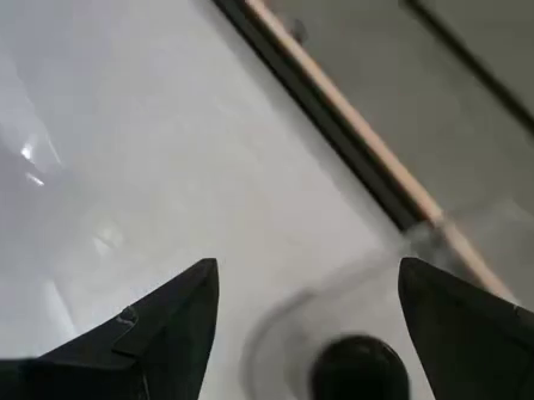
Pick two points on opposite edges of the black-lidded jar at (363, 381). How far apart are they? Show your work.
True size ≈ 4.8 cm
Edges: (310, 381), (409, 381)
Size in pixels = 409 - 310 = 99 px
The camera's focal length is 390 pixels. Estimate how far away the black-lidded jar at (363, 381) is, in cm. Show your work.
Distance = focal length × true size / size in pixels = 390 × 4.8 / 99 = 18.9 cm
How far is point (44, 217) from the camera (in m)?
0.30
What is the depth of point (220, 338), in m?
0.29
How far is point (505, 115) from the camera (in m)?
1.40
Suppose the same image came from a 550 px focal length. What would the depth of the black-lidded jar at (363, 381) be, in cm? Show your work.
Distance = focal length × true size / size in pixels = 550 × 4.8 / 99 = 26.7 cm
